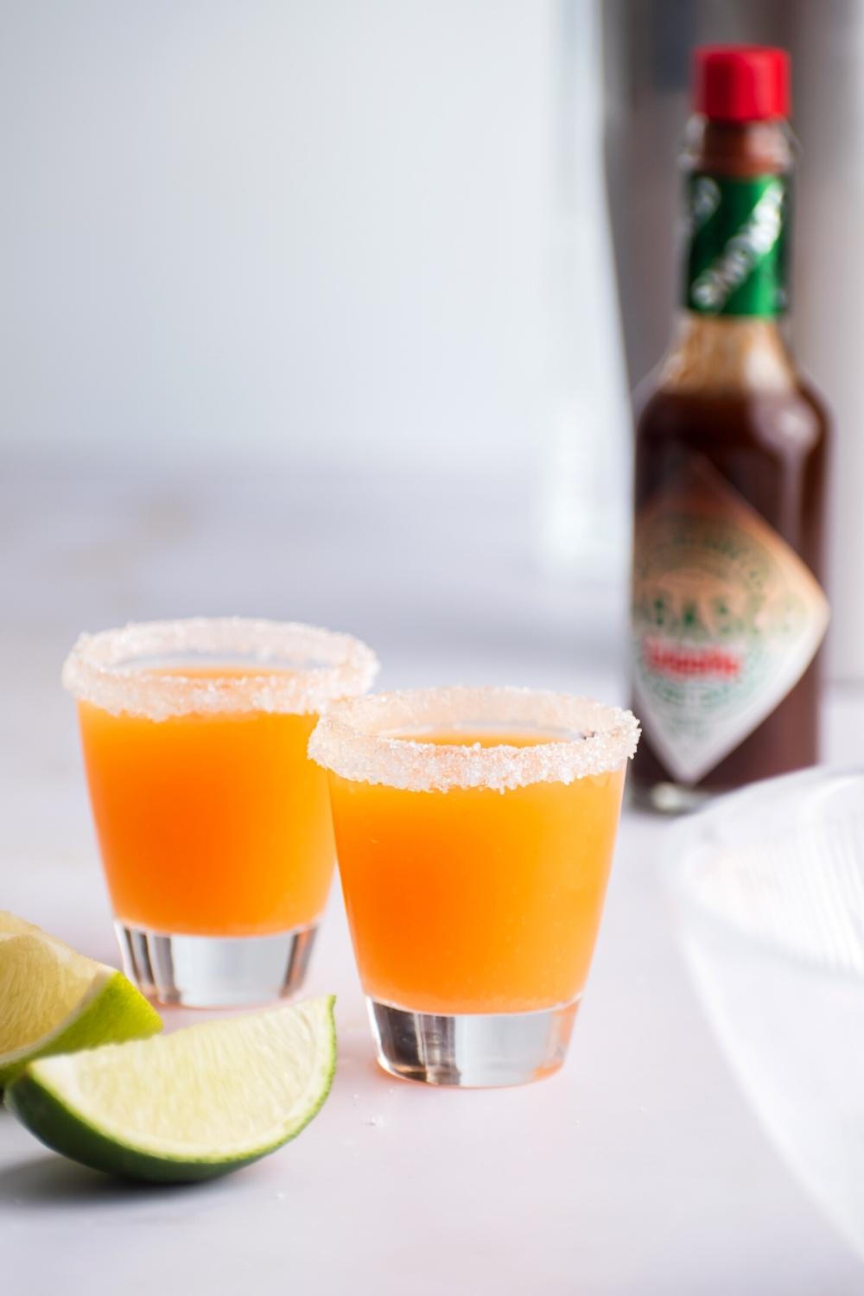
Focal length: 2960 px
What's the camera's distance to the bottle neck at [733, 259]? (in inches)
~22.1in
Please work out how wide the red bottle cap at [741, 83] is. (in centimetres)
~1.8cm
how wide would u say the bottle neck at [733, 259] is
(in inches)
~0.8in
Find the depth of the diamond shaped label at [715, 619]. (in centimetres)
~57.3cm
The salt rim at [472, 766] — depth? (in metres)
~0.445m
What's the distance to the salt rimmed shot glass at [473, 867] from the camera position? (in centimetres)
~44.9cm
